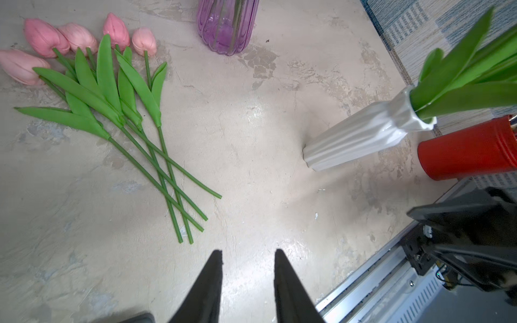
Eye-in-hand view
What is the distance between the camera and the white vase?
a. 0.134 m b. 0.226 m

b. 0.226 m

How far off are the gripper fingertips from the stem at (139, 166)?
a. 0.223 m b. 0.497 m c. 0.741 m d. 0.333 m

a. 0.223 m

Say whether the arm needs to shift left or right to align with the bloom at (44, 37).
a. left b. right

a. left

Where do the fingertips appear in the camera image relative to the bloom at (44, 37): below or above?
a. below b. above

a. below

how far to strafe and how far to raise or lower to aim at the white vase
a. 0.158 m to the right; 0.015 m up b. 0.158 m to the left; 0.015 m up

a. 0.158 m to the right; 0.015 m up

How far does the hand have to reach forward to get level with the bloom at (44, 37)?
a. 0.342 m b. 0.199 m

b. 0.199 m

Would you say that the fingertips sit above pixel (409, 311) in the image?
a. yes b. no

a. yes

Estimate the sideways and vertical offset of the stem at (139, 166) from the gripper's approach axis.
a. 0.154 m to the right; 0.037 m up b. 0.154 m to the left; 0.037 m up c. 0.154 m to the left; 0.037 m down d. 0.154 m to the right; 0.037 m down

c. 0.154 m to the left; 0.037 m down

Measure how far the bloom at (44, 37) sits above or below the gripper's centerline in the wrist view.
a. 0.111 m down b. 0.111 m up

b. 0.111 m up

